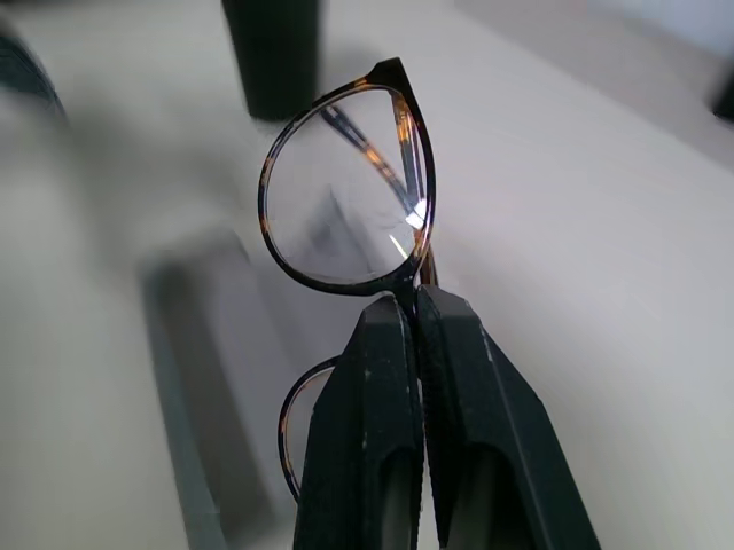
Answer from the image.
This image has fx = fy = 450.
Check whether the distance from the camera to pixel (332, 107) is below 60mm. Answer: no
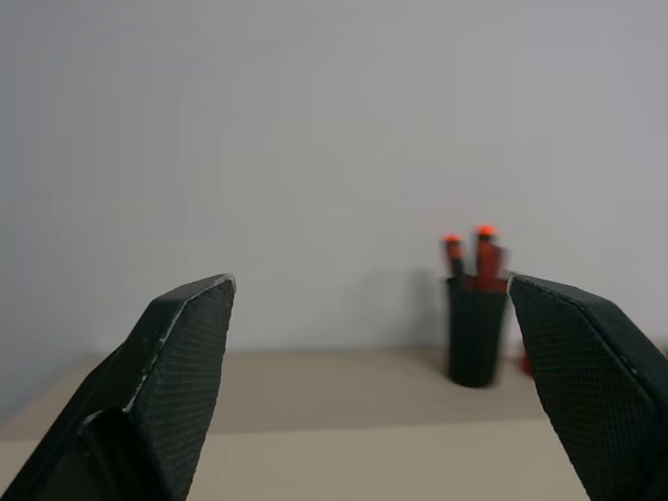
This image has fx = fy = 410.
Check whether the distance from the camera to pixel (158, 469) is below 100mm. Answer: yes
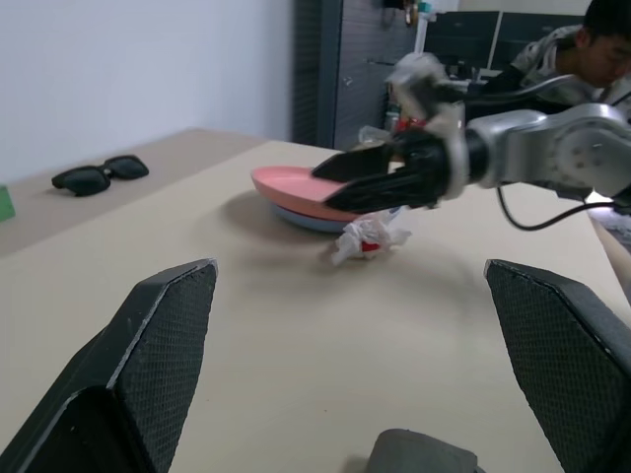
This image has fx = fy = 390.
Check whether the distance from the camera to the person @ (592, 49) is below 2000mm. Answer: yes
